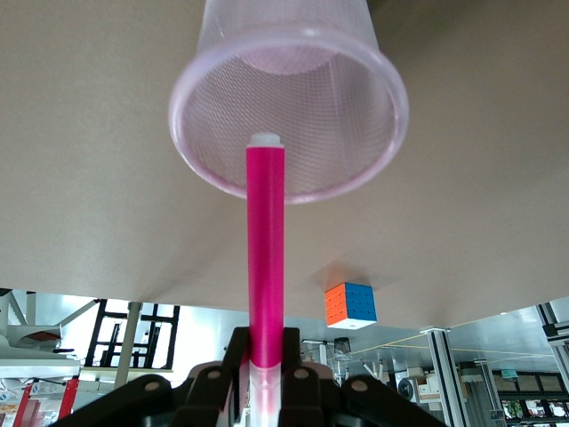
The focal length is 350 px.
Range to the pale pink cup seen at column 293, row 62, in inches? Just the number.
7.2

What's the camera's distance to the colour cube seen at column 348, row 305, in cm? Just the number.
54.8

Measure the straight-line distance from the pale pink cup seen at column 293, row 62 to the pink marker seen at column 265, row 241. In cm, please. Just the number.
10.9

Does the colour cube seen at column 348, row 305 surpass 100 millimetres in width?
no

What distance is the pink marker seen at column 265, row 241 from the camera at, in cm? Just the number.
12.3

